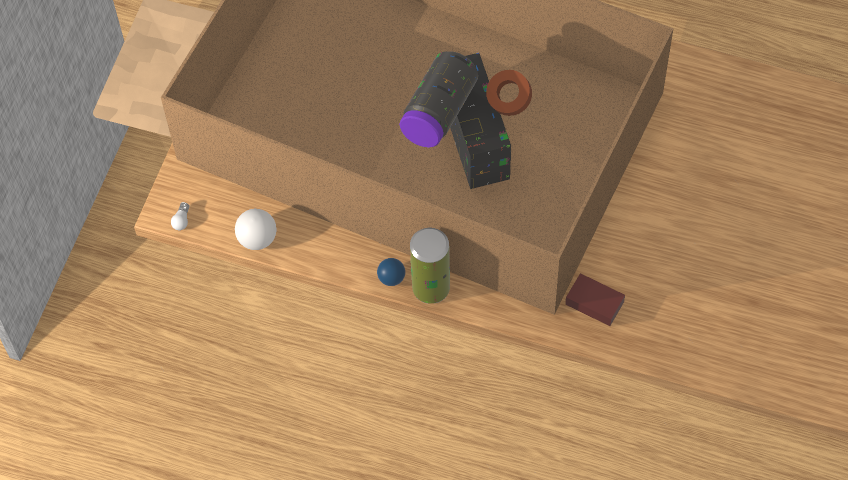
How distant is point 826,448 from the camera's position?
10.989 feet

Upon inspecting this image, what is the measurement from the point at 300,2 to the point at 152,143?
0.753m

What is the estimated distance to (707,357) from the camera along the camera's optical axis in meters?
2.714

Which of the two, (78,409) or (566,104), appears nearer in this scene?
(566,104)

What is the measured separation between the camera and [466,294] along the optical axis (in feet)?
9.078

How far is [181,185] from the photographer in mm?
2859

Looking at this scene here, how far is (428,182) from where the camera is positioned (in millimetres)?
2849

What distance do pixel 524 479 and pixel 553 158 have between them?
2.309 feet

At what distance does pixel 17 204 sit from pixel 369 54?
69.0cm

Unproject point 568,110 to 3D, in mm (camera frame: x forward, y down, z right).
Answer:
(2901, -190, 212)

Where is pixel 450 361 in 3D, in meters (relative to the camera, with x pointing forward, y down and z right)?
(3.440, 0.212, 0.046)

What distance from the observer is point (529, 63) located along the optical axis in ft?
9.649

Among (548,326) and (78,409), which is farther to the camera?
(78,409)

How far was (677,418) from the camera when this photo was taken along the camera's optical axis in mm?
3381

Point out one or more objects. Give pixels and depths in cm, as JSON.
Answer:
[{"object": "ball", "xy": [255, 229], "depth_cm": 276.0}, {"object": "can", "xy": [430, 265], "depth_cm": 265.3}]

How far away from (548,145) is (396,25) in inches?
12.13

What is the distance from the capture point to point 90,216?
3590 millimetres

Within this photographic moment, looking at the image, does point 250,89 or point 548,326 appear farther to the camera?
point 250,89
